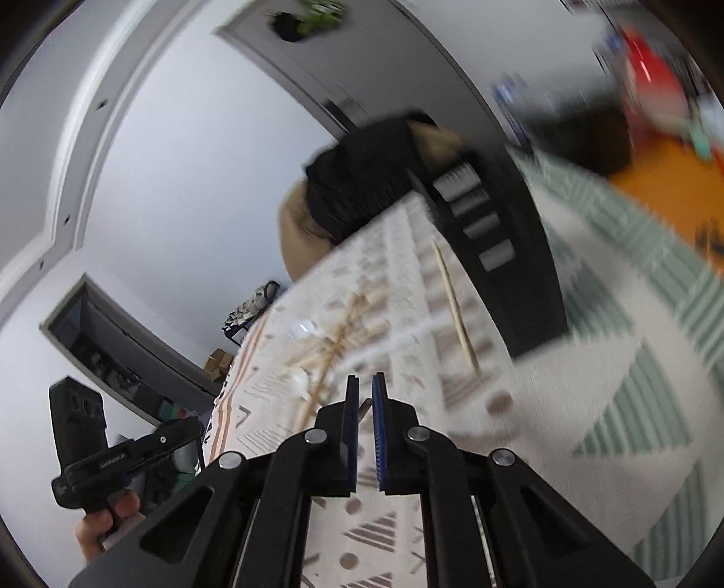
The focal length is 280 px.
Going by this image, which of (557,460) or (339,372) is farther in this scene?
(339,372)

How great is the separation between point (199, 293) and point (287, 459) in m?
2.45

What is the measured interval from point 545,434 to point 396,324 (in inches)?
7.08

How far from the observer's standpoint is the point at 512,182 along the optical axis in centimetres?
9.2

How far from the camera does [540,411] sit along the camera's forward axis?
0.13 meters

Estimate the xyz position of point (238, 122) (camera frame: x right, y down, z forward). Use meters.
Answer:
(-0.759, -1.150, 1.296)

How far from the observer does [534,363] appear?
15.3cm

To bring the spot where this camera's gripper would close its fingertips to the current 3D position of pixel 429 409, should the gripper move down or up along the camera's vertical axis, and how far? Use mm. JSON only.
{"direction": "down", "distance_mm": 36}

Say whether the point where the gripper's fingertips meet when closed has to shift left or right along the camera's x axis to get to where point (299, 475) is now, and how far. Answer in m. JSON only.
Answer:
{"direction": "left", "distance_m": 0.017}

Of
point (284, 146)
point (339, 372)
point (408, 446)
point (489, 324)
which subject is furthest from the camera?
point (284, 146)

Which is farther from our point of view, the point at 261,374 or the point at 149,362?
the point at 149,362

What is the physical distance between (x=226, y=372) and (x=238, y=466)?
281.8cm

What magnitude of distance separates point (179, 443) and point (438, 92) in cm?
182.7

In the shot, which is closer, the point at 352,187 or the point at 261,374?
the point at 261,374

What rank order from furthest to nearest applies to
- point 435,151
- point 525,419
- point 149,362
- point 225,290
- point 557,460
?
1. point 149,362
2. point 225,290
3. point 435,151
4. point 525,419
5. point 557,460

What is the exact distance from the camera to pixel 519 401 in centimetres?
14.6

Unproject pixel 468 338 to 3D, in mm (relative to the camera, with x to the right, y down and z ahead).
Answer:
(82, 22, 205)

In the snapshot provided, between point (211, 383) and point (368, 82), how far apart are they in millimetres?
2967

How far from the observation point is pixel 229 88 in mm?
1139

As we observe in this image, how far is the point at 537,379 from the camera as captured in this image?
145 millimetres

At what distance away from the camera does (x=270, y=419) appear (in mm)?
324

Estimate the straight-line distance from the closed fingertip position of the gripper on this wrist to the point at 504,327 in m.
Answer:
0.09

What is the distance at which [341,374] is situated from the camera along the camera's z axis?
286mm

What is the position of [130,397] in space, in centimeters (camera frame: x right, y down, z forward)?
(-289.6, 109.6, 245.4)

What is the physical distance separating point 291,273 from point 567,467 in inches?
25.96

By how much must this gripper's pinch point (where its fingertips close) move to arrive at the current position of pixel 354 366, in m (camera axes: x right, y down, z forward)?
(-0.009, 0.021, 0.151)

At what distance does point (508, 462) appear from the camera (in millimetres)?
60
